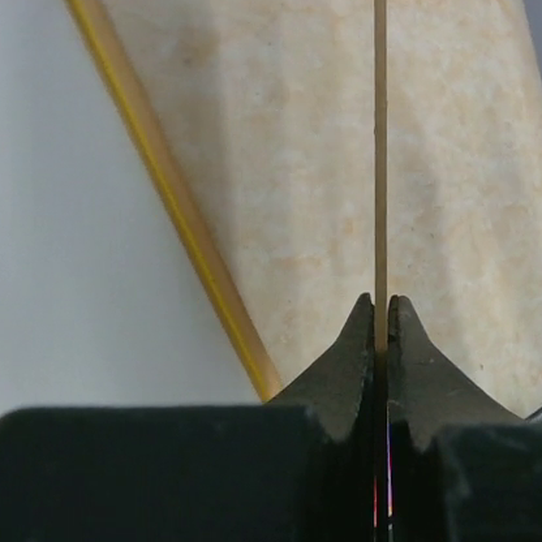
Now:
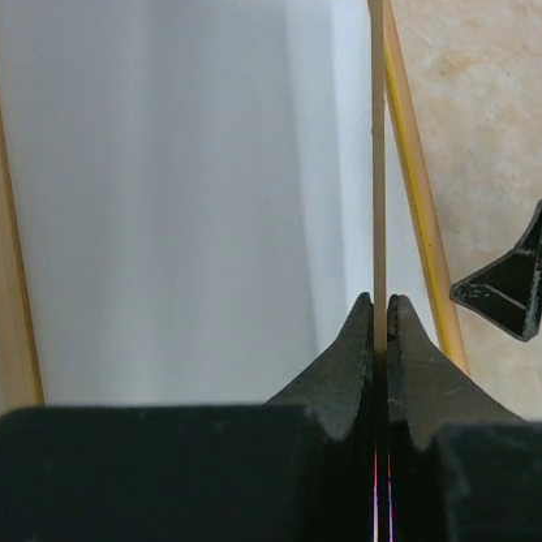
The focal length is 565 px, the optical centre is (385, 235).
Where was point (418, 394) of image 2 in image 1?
on the gripper
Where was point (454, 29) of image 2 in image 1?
[190, 1]
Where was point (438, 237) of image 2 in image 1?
[223, 263]
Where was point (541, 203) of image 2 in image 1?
moved
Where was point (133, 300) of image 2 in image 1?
out of view
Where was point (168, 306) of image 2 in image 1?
out of view
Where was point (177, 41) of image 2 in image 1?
out of view
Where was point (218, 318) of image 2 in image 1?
out of view
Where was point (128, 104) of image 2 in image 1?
out of view
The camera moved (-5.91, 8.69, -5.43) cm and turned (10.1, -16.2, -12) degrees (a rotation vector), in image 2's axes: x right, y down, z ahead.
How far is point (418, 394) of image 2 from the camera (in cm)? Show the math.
In image 1: it moves with the camera, so can't triangulate
Depth by eye ≈ 8.2 cm
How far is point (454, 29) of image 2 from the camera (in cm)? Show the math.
In image 1: (190, 1)
Lens distortion: small
Without the rotation = (190, 1) rotated by (-10.1, 16.2, 12) degrees = (399, 102)
Shift in y = 102 - 29 = 73 px
Pixels from centre = 102 - 235 = -133 px
Depth = (focal length × move down - pixels from centre × move ahead) / shift = (565 × 8.69 - (-133) × (-5.43)) / 73 = (4909.85 - 722.19) / 73 = 4187.66 / 73 = 57.4 cm
